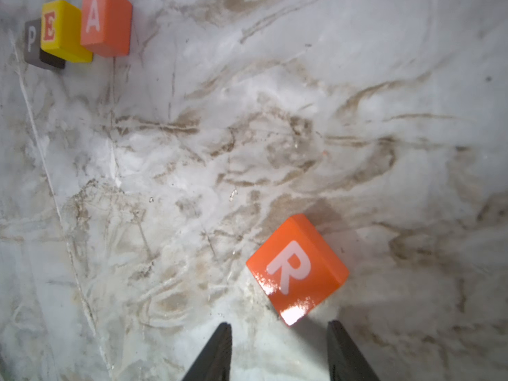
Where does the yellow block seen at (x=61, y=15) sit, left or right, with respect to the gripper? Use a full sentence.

In the photo, the yellow block seen at (x=61, y=15) is found to the left of the gripper.

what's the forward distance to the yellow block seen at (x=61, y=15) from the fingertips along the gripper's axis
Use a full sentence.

In the pointing direction, the distance still to close between the jaws and the yellow block seen at (x=61, y=15) is 12.6 cm.

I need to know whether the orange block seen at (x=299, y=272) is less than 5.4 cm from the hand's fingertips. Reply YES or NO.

YES

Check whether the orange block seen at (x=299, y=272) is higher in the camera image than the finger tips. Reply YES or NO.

YES.

